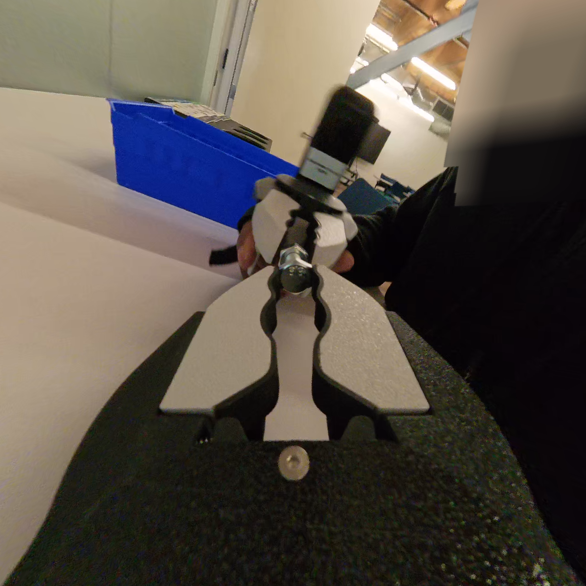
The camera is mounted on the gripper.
> Kindly provide the distance between pixel (443, 82) and pixel (98, 179). In centimetres, please. Tell me briefly.
I get 592.0cm.
> Depth to pixel (131, 457), please. In centimetres, please. Tell me briefly.
Roughly 5.5cm.
> depth of pixel (478, 582)
In centimetres, please. Tell me briefly.
Its depth is about 3.7cm.
> I'm wondering how far pixel (478, 582) is from pixel (131, 457). In centimetres, please. Tell me briefly.
I'd say 6.5cm.
> Estimate the real-world distance between pixel (105, 206) and pixel (171, 397). In centimetres, please. Tell me briefly.
I get 33.7cm.
> Camera distance of pixel (443, 82)? In centimetres, please. Tell me briefly.
I'd say 426.0cm.
> Estimate the camera's range to pixel (98, 179). In centimetres, please. Tell me briefly.
35.5cm or so.
> Estimate the distance between the camera and pixel (171, 397). In centimetres, please. Tell me briefly.
It's roughly 6.6cm from the lens.
